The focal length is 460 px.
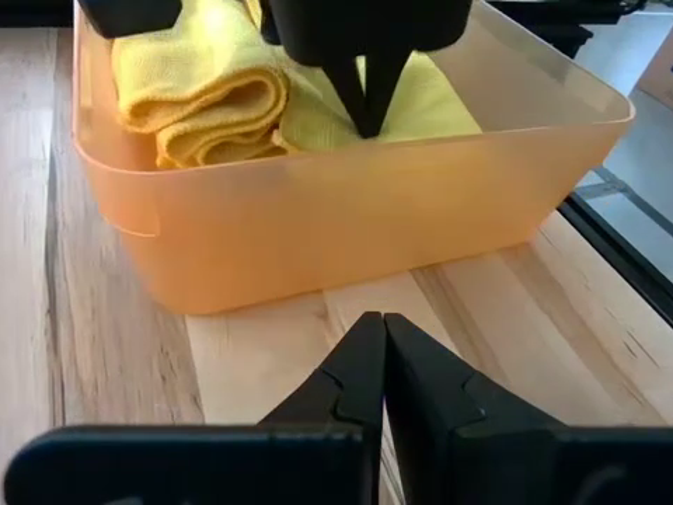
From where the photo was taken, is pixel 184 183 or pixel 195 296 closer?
pixel 184 183

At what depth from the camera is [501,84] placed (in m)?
0.220

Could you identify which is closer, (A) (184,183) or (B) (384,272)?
(A) (184,183)

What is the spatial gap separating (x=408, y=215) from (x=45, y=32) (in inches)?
11.17

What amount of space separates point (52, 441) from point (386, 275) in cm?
15.5

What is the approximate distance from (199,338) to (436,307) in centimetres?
8.8

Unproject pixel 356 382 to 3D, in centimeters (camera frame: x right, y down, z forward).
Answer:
(0.3, 2.0, 6.9)

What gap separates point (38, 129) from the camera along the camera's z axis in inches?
8.84

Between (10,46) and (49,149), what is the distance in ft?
0.386

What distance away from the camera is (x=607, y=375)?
16.2 centimetres

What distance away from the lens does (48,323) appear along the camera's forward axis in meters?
0.152

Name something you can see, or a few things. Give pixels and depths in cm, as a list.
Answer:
- translucent orange plastic tray [359,211]: 14.6 cm

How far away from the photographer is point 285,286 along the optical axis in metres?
0.164

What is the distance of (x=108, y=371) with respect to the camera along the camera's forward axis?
0.143 metres

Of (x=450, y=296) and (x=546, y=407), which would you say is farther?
(x=450, y=296)

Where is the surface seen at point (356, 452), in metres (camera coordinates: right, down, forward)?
(0.002, 0.015, 0.034)

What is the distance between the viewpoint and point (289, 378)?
0.148 meters

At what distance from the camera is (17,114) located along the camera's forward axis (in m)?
0.232
